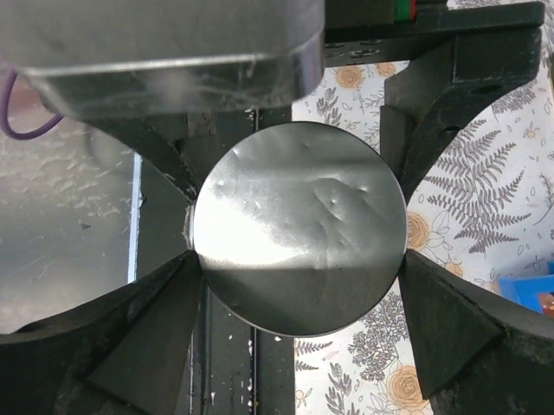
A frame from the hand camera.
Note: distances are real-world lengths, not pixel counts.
The distance of the spot at x=164, y=359 from the spot at x=470, y=340 is about 8.0 centimeters.
In the real scene, the spot at x=420, y=207 and the spot at x=151, y=309 are separated by 31.9 centimeters, point to point.
The camera is separated from the spot at x=164, y=359 by 10.6 centimeters.
